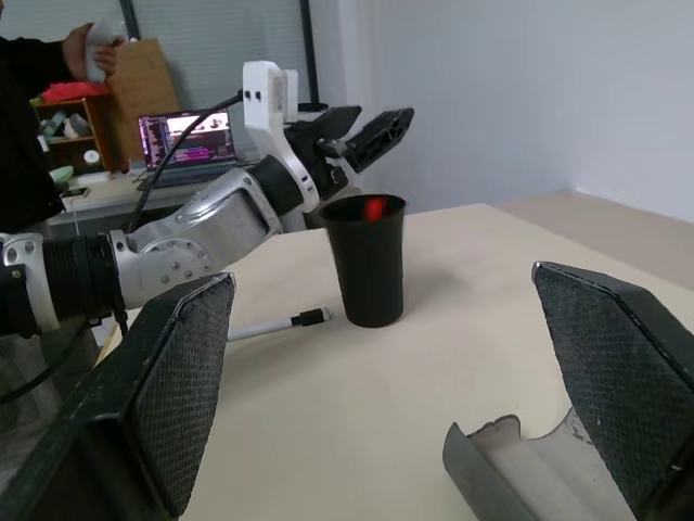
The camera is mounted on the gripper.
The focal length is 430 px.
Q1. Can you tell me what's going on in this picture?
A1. A robot arm reaches over a pale table holding a black cup and a marker, with gripper fingers in the foreground and a person and a laptop in the background.

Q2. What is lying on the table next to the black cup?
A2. A white marker with a black cap

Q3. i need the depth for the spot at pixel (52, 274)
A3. 10.5 inches.

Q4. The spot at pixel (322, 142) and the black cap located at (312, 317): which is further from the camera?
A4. The black cap located at (312, 317).

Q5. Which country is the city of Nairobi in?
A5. Nairobi is in Kenya.

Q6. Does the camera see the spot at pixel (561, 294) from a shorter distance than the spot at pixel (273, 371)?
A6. Yes.

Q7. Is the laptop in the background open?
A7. Yes, the laptop is open with its screen lit up.

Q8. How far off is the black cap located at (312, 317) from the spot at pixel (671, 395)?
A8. 15.1 inches.

